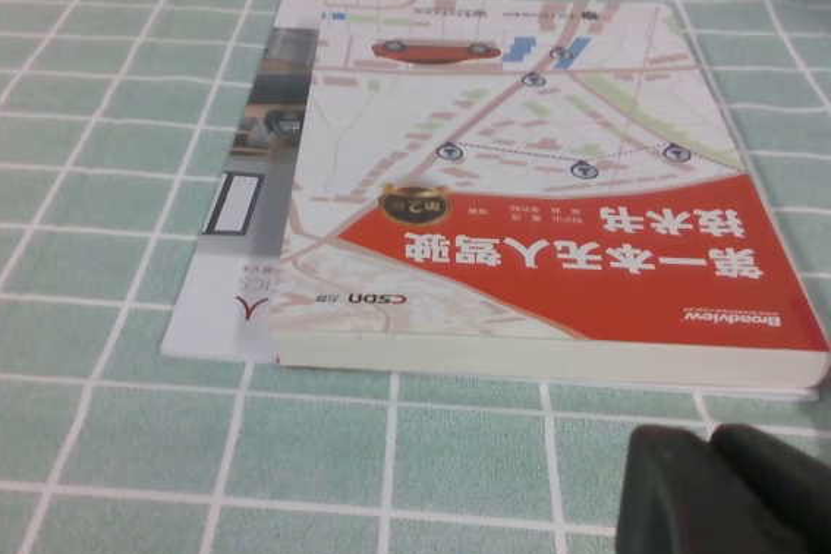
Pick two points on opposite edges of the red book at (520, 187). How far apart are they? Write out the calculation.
True span ≈ 18.1 cm
Edges: (296, 176), (761, 200)
Span in the image = √((761 - 296)² + (200 - 176)²) = 466 px
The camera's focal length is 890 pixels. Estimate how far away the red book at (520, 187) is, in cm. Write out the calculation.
Depth = focal length · true span / span in the image = 890 · 18.1 / 466 = 34.6 cm
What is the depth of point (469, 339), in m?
0.291
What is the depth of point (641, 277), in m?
0.308
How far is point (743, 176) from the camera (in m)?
0.356
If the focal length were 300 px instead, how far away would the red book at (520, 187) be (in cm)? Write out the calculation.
Depth = focal length · true span / span in the image = 300 · 18.1 / 466 = 11.7 cm
